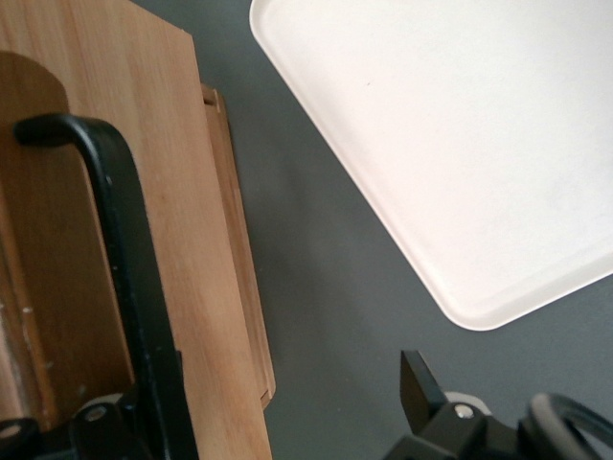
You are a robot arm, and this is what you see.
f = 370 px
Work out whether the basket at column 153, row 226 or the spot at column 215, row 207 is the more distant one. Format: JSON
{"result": null}
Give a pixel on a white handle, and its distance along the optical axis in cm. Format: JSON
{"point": null, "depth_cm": null}
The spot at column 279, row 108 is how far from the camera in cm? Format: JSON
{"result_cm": 37.1}
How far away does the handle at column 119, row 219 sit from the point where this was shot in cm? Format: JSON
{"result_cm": 10.5}
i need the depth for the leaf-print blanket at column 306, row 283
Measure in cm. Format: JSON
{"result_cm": null}
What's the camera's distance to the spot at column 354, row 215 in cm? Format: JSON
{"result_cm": 36.4}
